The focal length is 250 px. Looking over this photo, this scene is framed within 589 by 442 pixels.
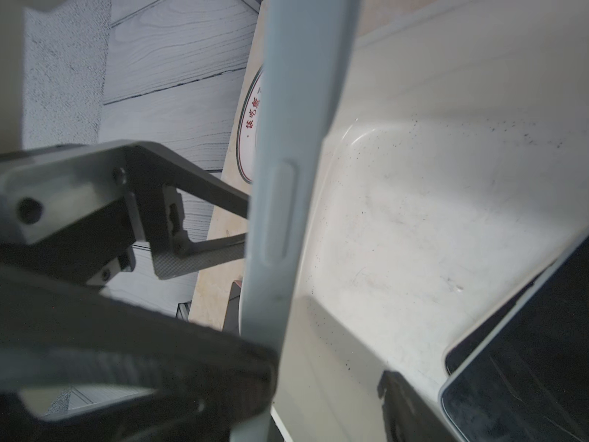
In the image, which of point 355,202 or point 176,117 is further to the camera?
point 176,117

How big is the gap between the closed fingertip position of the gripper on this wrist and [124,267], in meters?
0.101

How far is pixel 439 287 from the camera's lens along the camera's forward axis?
0.178 m

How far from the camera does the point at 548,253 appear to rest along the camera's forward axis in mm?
134

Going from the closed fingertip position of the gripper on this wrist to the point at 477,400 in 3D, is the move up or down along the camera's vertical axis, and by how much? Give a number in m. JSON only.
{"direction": "down", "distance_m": 0.044}

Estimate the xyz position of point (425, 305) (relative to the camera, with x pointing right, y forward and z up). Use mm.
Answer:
(103, 184, -62)

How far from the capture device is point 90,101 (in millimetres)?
506

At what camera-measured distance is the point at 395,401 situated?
2.81 inches

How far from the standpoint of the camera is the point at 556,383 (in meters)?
0.111

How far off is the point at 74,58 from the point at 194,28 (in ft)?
0.707

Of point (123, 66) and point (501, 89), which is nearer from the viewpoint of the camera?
point (501, 89)

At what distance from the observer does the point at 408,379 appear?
0.615 ft

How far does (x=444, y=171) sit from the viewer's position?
7.34 inches

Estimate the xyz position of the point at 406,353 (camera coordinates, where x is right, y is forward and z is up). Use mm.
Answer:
(91, 192, -101)

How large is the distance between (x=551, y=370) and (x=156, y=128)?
662 millimetres

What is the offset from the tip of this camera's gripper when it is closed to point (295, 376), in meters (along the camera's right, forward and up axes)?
(-0.006, 0.132, -0.080)

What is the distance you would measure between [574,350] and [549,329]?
0.011 m

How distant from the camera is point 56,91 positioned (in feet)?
1.577

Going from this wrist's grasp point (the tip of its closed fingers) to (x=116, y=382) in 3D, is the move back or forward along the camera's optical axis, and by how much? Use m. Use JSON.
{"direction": "back", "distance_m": 0.054}

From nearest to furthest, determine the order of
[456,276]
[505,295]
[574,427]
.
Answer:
1. [574,427]
2. [505,295]
3. [456,276]

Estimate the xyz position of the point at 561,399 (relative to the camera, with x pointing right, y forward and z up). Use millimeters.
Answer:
(132, 109, -82)

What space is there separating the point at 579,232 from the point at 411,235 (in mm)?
96

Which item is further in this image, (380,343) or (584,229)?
(380,343)

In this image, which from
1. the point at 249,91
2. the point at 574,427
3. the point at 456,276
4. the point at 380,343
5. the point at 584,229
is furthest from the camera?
the point at 249,91

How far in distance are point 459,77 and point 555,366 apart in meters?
0.163

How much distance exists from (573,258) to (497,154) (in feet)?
0.250

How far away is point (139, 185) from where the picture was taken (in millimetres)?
113
